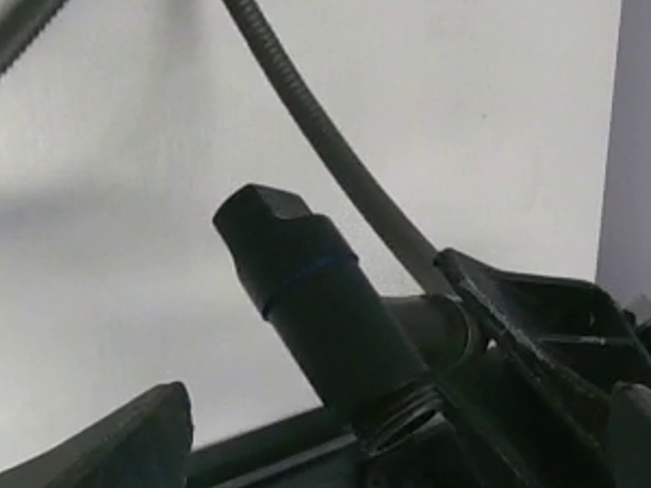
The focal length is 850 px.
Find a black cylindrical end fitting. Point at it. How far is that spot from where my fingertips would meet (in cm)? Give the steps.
Where the fingertips would meet: pixel (399, 398), depth ≈ 14.9 cm
Black cylindrical end fitting: pixel (304, 280), depth ≈ 17.8 cm
Ahead = object depth - fingertip depth = 17.8 - 14.9 = 2.9 cm
Right of the fingertips ≈ -2.0 cm
Down from the fingertips ≈ -2.1 cm
Straight-line distance = sqrt(ahead^2 + right^2 + down^2) = sqrt(2.9^2 + (-2.0)^2 + (-2.1)^2) = 4.1 cm
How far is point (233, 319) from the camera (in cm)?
45.9
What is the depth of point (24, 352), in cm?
36.6
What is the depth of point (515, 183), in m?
0.674
